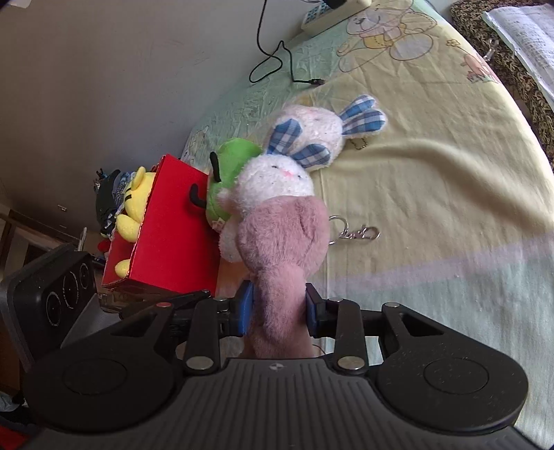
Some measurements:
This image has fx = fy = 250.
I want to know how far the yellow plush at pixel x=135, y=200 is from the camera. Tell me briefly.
0.315 metres.
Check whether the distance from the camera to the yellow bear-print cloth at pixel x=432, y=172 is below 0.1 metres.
no
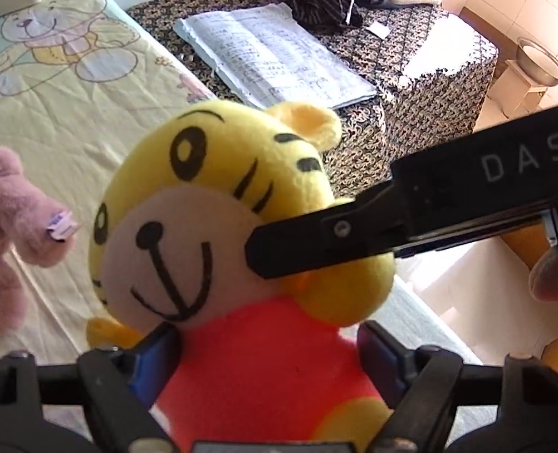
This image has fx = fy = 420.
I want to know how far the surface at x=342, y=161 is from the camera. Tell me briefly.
0.622 metres.
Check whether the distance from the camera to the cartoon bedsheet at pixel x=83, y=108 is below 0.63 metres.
yes
